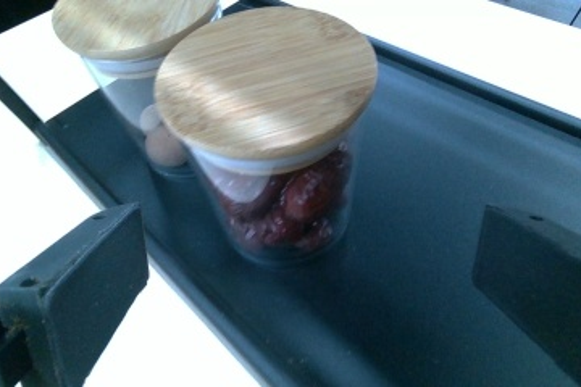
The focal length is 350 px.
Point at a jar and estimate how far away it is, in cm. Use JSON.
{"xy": [121, 33], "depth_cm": 12.7}
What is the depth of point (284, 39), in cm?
11.3
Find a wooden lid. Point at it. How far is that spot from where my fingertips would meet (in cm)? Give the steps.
Where the fingertips would meet: pixel (304, 213), depth ≈ 11.2 cm
Wooden lid: pixel (267, 76), depth ≈ 10.3 cm
Forward = object depth - fingertip depth = 10.3 - 11.2 = -0.9 cm
Right of the fingertips ≈ -1.2 cm
Down from the fingertips ≈ -4.1 cm
Distance = √(forward² + right² + down²) = √((-0.9)² + (-1.2)² + (-4.1)²) = 4.4 cm
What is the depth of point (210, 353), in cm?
15.3
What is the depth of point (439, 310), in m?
0.146
